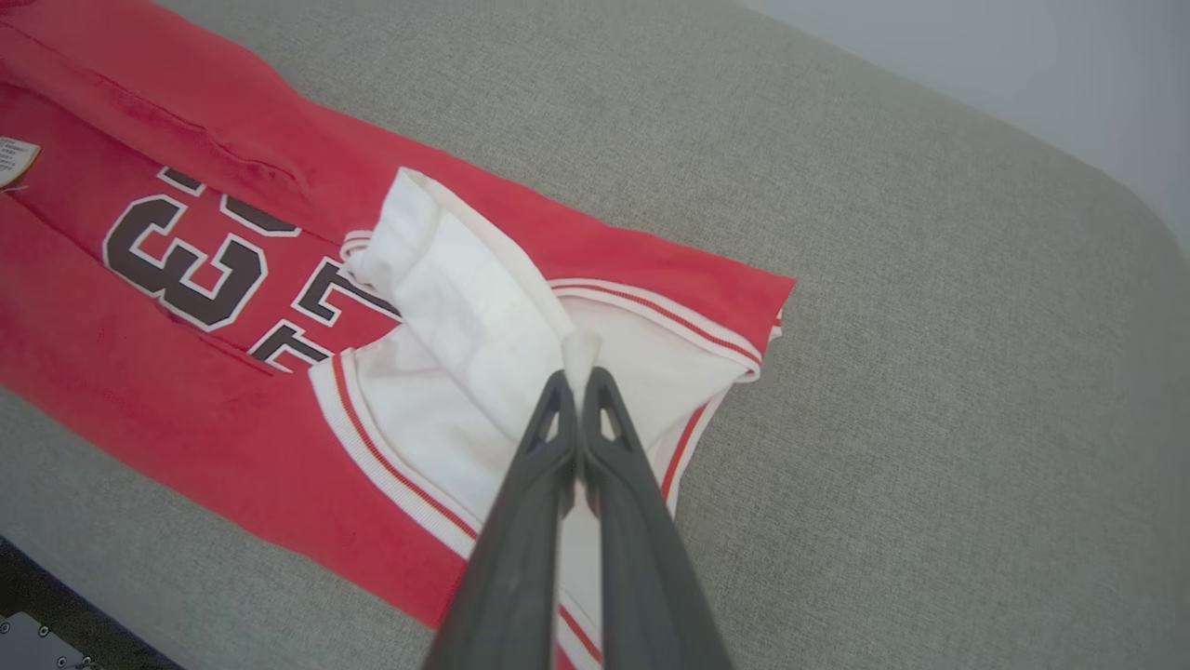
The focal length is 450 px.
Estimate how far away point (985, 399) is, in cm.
21.3
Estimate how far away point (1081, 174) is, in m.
0.303
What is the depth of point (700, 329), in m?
0.184
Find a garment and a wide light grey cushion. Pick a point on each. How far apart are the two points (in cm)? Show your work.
Garment: pixel (295, 299), depth ≈ 19.3 cm
Wide light grey cushion: pixel (935, 503), depth ≈ 19.4 cm
Difference in the image plane ≈ 29.4 cm
Depth difference = 19.4 − 19.3 = 0.1 cm
Straight-line distance = √(difference in the image plane² + depth difference²) = √(29.4² + 0.1²) = 29.4 cm
